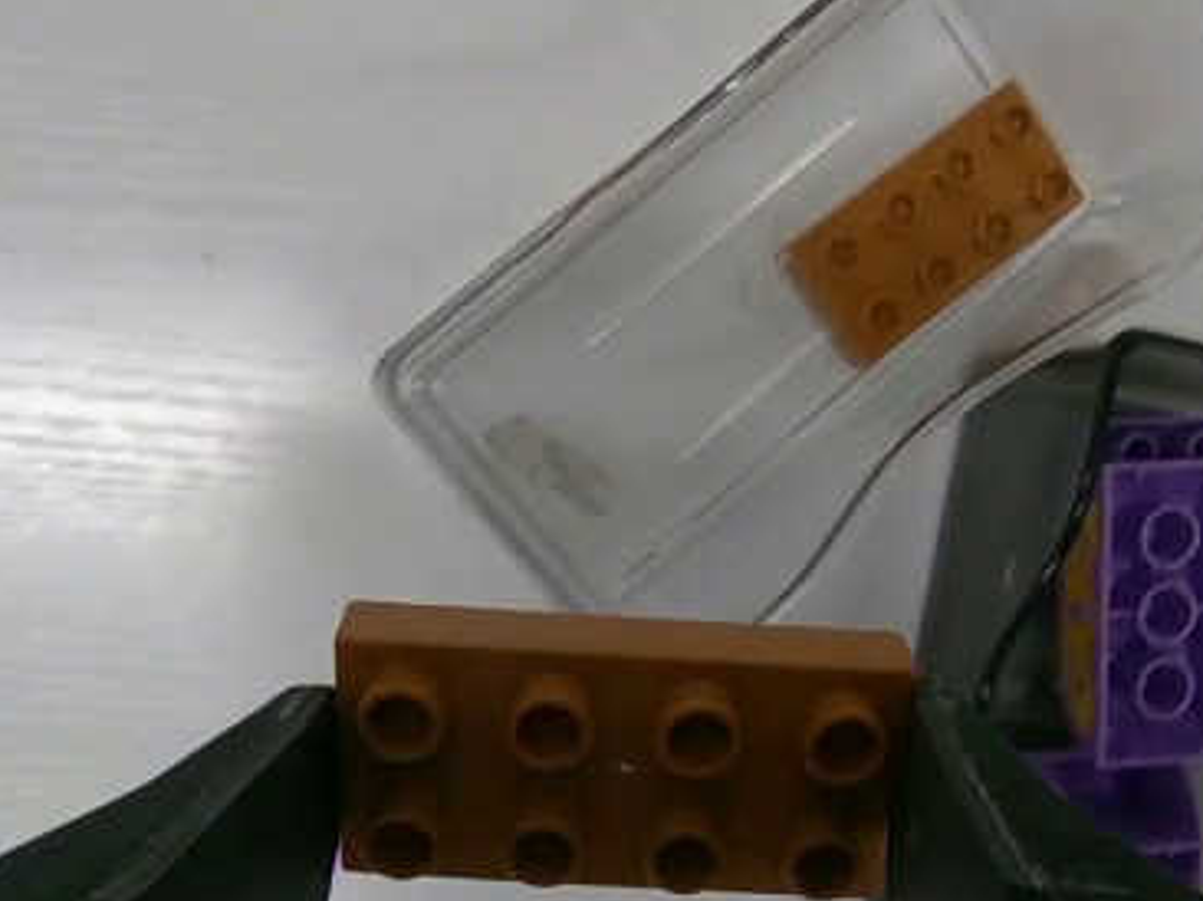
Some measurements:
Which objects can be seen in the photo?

Orange-brown bricks, purple bricks, a clear container, a dark container and gripper jaws

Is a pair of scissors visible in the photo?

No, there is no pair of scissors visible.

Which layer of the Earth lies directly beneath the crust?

The mantle

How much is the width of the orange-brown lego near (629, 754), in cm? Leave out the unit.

3.0

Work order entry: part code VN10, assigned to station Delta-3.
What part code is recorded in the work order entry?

The recorded part code is VN10.

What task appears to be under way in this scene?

Sorting toy bricks by colour into containers

